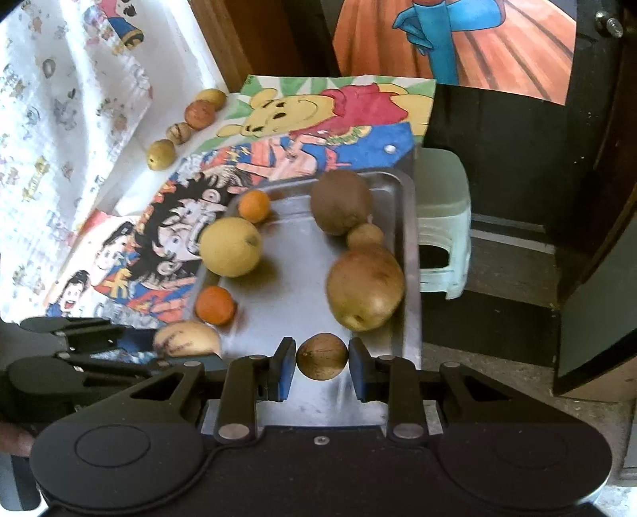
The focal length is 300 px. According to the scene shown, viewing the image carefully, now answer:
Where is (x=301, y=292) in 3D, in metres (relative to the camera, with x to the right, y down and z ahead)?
(-0.017, 0.015, 0.251)

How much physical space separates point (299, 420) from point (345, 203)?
0.172 metres

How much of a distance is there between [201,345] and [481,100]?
788 mm

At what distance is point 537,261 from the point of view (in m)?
0.843

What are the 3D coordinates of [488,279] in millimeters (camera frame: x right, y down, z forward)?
(537, 14, 857)

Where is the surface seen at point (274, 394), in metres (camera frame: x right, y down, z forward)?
(-0.016, 0.042, 0.097)

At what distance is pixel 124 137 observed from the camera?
1.318ft

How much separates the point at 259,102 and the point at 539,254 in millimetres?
993

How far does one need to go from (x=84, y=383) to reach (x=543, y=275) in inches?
44.07

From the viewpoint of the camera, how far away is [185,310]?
10.19 inches

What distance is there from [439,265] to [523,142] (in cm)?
43.4

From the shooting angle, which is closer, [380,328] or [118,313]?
[380,328]

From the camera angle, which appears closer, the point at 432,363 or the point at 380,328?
the point at 380,328

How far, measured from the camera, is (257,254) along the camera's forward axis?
254 millimetres

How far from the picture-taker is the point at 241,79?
1.713 feet

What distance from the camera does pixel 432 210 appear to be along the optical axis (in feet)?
2.028

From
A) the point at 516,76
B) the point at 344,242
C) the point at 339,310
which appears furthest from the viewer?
the point at 516,76

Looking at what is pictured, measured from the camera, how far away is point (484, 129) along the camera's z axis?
64.2cm

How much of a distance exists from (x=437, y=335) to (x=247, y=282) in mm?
693

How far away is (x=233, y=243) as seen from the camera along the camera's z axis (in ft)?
0.792

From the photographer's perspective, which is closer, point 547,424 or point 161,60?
point 547,424

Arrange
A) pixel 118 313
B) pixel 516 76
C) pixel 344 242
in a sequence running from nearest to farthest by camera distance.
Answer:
pixel 344 242
pixel 118 313
pixel 516 76

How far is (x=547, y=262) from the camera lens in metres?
0.831
